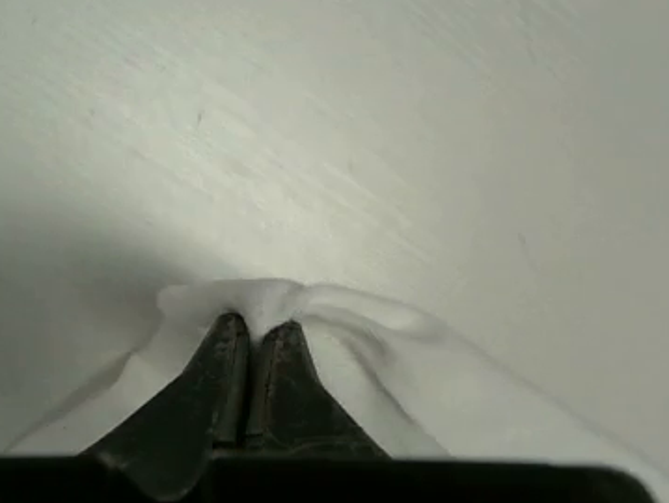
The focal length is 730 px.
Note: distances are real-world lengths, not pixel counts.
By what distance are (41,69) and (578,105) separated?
9.37 inches

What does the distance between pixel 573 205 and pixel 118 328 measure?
215mm

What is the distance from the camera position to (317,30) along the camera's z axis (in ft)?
1.013

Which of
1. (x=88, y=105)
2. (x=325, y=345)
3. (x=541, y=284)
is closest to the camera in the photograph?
(x=88, y=105)

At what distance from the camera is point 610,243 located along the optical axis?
35.9cm

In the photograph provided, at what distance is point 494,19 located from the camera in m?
0.332

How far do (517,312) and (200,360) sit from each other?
25.4 cm

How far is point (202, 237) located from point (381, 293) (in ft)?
0.272

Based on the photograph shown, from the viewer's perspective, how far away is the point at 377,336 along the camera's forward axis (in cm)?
32.6

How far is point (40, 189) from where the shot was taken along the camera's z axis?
0.922ft

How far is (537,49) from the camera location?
34.0 cm

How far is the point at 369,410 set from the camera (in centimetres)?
32.6

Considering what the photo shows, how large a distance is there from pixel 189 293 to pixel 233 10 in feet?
0.386

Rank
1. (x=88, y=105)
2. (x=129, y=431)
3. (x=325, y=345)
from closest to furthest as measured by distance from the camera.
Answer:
(x=129, y=431) < (x=88, y=105) < (x=325, y=345)

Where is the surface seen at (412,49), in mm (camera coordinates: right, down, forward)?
(34, -88, 322)

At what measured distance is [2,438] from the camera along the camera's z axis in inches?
11.17

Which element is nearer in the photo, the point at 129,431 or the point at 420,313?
the point at 129,431

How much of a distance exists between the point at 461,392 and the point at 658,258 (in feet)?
0.402

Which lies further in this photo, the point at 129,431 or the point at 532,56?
the point at 532,56

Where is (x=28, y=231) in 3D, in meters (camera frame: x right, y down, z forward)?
(-0.121, -0.008, 0.281)

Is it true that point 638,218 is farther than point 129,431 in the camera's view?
Yes

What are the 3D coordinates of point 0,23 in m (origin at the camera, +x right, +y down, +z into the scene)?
(-0.128, -0.088, 0.272)

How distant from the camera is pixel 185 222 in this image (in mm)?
299
